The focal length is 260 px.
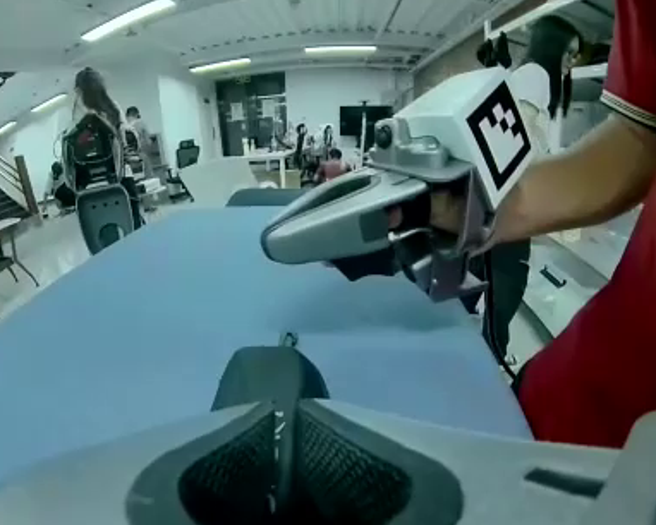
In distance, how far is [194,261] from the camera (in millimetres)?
381

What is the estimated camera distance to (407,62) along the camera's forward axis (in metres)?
5.057

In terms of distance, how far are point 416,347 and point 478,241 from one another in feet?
0.387

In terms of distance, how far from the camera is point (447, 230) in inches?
6.85

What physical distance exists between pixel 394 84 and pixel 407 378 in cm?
668.4

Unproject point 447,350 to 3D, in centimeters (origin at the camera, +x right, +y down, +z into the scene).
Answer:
(11.4, 8.2, 23.3)

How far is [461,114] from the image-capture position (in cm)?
13.5

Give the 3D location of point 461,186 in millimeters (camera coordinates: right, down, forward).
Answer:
(84, -47, 155)

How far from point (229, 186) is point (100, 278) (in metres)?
0.764

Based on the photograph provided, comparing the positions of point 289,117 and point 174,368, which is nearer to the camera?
point 174,368

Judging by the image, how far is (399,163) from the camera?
0.184 metres

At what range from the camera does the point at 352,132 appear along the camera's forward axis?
5498 mm

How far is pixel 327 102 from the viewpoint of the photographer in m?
5.272

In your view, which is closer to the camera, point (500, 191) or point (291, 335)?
point (500, 191)

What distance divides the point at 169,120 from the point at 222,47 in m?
1.803

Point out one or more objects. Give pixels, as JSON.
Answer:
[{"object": "case", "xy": [268, 374]}]

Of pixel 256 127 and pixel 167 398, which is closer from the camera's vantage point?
pixel 167 398

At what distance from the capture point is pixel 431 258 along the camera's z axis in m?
0.188
